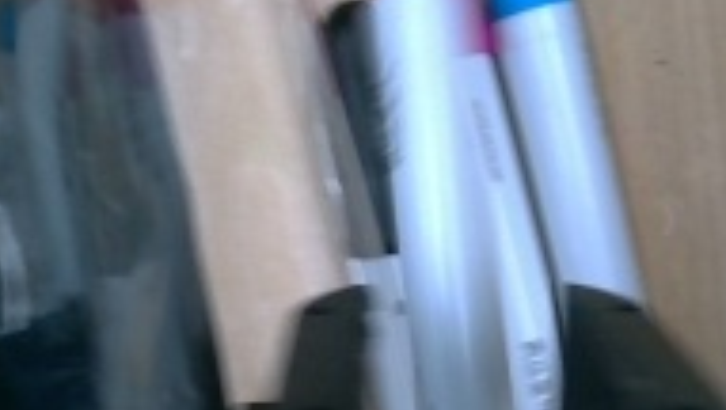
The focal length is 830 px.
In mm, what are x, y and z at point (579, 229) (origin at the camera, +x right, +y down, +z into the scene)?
(39, 5, 148)

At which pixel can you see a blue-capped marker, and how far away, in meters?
(568, 127), 0.147 meters

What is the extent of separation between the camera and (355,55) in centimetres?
15.5

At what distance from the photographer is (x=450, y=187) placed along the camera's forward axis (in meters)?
0.148

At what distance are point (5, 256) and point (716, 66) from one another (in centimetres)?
17.5

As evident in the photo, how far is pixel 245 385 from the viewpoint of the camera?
181 millimetres

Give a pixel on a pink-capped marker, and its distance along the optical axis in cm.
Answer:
(439,161), 14.9 cm

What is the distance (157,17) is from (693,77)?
10.7 centimetres

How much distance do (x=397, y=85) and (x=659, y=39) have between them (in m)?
0.051

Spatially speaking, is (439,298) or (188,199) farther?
(188,199)

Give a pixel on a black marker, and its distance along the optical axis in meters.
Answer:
[351, 89], 0.156 meters

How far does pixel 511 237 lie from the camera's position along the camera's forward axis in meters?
0.150

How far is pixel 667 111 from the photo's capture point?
158 mm

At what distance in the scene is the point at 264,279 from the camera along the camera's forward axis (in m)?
0.178

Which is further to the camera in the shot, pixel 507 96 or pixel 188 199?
pixel 188 199

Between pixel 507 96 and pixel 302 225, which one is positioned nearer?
pixel 507 96

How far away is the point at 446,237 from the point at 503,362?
0.026 m

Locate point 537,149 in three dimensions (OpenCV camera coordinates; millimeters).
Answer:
(31, -10, 149)

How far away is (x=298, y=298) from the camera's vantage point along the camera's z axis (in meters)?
0.177

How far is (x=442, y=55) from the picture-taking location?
14.8cm
